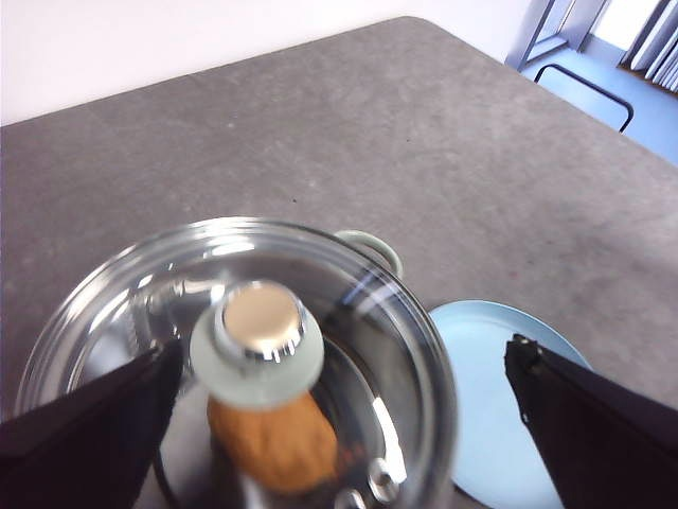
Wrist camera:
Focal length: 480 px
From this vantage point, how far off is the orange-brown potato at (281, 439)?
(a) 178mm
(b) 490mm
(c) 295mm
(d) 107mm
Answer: (c) 295mm
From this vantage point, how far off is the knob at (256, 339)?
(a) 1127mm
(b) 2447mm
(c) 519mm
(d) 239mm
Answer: (d) 239mm
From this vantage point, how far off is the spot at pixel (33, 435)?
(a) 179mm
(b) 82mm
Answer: (b) 82mm
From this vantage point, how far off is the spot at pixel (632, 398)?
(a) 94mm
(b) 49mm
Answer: (a) 94mm
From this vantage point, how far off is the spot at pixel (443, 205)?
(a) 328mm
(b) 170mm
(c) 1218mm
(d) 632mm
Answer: (d) 632mm
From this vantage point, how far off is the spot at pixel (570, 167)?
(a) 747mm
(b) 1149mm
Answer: (a) 747mm
